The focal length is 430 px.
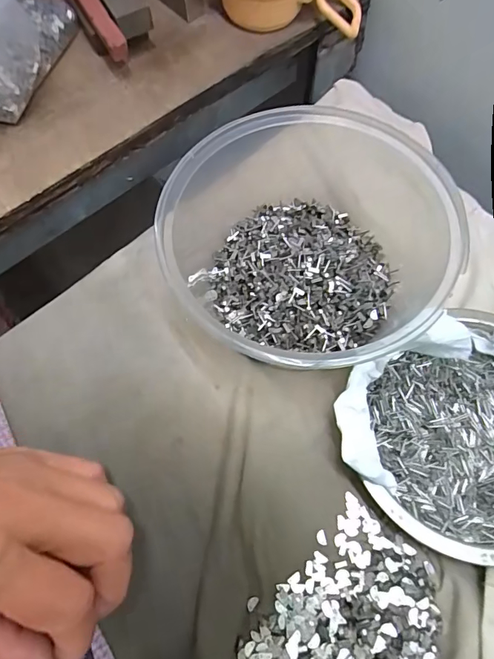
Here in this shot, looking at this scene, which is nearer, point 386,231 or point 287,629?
point 287,629

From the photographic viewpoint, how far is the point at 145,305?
0.264m

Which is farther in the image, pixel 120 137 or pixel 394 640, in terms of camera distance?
pixel 120 137

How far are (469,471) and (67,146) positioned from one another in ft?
0.996

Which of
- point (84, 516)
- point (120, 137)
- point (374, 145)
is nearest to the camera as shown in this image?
point (84, 516)

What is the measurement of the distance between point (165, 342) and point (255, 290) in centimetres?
6.1

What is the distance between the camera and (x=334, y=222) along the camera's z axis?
0.261m

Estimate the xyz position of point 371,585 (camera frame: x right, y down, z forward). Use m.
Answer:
(0.058, 0.120, 0.202)

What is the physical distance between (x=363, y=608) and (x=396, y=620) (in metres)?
0.015

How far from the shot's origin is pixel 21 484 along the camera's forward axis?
0.167m

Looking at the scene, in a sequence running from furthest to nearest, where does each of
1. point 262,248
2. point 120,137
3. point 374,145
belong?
point 120,137 → point 262,248 → point 374,145

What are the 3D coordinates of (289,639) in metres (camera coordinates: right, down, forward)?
(0.019, 0.140, 0.195)

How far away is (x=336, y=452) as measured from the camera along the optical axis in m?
0.227

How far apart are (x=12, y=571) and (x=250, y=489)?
0.362 feet

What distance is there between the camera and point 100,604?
0.567 ft

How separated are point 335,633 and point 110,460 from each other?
0.135 metres

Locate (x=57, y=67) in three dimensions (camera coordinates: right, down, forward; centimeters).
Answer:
(-13.2, -18.2, 30.1)

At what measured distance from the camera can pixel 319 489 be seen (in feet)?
0.721

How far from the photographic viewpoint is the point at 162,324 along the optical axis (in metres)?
0.258

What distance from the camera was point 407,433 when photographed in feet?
0.751

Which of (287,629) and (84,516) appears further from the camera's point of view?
(287,629)

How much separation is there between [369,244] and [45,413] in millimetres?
208

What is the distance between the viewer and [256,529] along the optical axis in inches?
8.41
